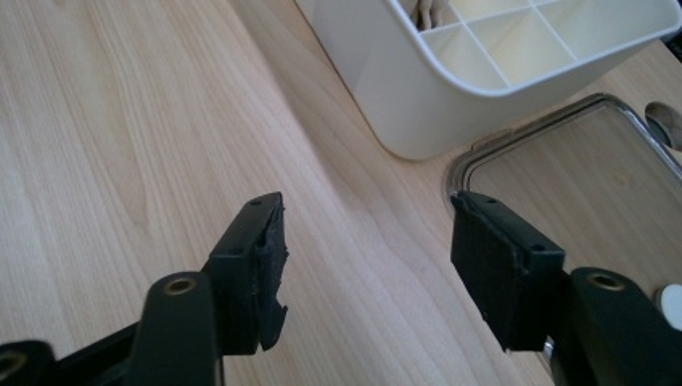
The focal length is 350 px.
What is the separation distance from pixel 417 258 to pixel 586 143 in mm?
172

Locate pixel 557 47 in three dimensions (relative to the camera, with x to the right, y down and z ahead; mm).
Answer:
(138, -93, 221)

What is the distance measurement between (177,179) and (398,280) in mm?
126

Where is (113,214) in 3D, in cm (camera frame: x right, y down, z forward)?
(-10.7, 1.0, 16.4)

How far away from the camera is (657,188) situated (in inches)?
10.27

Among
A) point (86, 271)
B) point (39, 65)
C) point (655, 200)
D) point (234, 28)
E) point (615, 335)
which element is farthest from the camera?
point (655, 200)

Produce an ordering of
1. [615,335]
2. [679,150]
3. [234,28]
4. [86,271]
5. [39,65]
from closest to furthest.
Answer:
[615,335] → [86,271] → [39,65] → [234,28] → [679,150]

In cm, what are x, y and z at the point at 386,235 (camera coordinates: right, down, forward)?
(2.6, 2.4, 19.4)

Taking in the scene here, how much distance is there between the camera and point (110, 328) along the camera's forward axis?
0.482 ft

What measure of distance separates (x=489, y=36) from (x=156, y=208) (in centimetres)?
22.7

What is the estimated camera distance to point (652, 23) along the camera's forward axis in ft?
0.737

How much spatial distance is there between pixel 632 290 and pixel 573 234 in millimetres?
192

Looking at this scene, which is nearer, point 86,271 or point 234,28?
point 86,271

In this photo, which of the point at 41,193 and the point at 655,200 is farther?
the point at 655,200

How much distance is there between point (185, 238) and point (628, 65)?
0.392m

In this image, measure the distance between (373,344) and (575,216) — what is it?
164 mm

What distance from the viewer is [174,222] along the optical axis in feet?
0.555

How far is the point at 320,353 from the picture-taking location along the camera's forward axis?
164mm

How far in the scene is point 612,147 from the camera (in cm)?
26.5

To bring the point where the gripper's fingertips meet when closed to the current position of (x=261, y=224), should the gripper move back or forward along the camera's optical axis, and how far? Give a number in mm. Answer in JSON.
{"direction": "back", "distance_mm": 30}

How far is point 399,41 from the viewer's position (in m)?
0.157

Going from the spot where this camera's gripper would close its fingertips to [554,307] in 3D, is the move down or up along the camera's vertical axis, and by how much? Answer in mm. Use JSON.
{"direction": "down", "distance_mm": 17}

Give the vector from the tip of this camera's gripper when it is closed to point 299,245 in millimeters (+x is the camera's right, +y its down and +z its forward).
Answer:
(-30, 20, 68)

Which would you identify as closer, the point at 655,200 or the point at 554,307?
the point at 554,307

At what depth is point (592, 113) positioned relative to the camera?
27.4 cm

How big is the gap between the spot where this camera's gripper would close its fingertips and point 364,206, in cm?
8.5

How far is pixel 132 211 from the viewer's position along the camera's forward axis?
0.166 meters
